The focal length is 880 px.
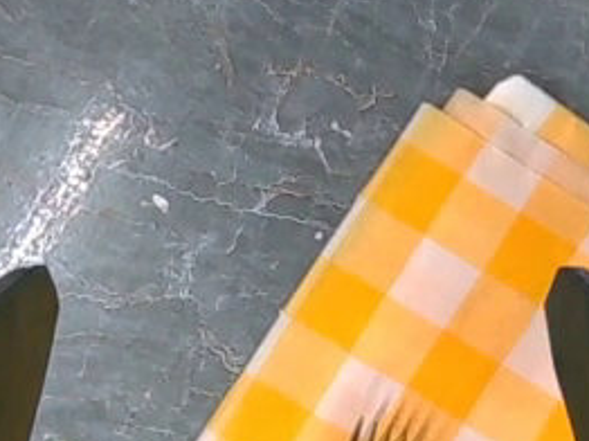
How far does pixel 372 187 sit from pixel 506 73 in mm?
68

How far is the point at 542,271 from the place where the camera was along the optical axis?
327 millimetres

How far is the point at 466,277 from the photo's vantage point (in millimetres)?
329

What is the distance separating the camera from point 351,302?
332 mm

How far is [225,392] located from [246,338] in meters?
0.022

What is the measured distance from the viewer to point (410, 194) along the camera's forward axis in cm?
32.8

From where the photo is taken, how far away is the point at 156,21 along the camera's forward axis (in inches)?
13.58

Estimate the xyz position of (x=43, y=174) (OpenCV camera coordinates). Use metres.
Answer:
(-0.099, -0.019, 0.351)

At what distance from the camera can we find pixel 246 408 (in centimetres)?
33.8

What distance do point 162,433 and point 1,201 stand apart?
11.2 cm

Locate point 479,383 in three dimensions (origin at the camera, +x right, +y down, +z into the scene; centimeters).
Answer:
(6.9, 6.0, 33.1)

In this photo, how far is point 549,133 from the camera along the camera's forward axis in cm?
32.5

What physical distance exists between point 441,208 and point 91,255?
0.138 meters

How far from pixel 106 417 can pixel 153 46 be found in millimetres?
147

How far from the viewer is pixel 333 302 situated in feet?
1.092

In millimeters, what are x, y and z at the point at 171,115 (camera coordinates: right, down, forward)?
(-48, -41, 345)

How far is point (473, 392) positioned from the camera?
0.331 m

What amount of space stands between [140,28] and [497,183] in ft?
0.497
